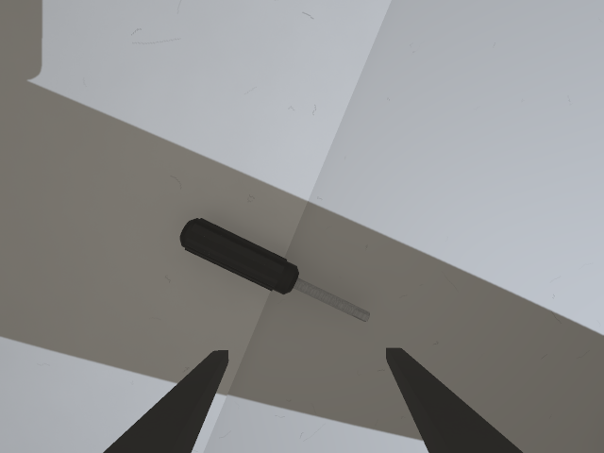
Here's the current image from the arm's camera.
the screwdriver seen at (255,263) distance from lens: 18 centimetres.
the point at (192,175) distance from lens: 20 centimetres.
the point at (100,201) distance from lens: 20 centimetres.
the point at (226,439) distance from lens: 22 centimetres.
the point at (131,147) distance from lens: 19 centimetres.
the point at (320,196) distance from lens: 20 centimetres.
